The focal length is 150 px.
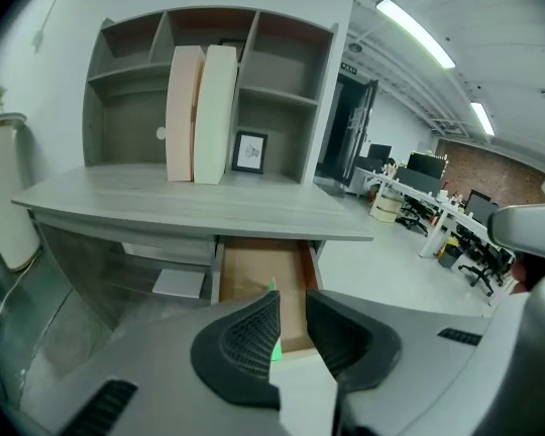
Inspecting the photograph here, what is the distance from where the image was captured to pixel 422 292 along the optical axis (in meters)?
0.950

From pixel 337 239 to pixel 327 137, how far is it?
4.301 meters

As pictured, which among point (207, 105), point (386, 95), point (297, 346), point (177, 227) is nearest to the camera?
point (177, 227)

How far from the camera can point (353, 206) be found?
2.765m

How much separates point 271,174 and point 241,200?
0.322 m

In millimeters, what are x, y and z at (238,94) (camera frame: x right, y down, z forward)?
(-109, -371, 385)

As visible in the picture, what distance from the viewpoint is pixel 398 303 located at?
87.0 centimetres

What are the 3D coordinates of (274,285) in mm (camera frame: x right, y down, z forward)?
(1, 113, 244)

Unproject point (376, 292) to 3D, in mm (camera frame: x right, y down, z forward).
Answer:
(814, 595, 972)

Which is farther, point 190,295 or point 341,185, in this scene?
point 341,185

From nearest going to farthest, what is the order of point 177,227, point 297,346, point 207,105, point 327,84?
point 177,227 < point 297,346 < point 207,105 < point 327,84

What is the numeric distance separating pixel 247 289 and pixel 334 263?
114.6cm

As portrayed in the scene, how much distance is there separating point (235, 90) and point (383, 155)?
9.886 feet

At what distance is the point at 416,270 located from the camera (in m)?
1.214

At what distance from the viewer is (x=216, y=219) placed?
225 mm

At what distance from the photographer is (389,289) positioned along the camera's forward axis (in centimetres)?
100.1

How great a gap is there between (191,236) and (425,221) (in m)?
4.609

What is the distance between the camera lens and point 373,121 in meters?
2.622

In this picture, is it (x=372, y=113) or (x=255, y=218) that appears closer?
(x=255, y=218)

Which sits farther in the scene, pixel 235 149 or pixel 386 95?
pixel 386 95

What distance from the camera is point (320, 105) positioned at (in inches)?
15.99

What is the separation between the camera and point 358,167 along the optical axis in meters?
2.836

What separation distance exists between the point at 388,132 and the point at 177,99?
424.6 centimetres
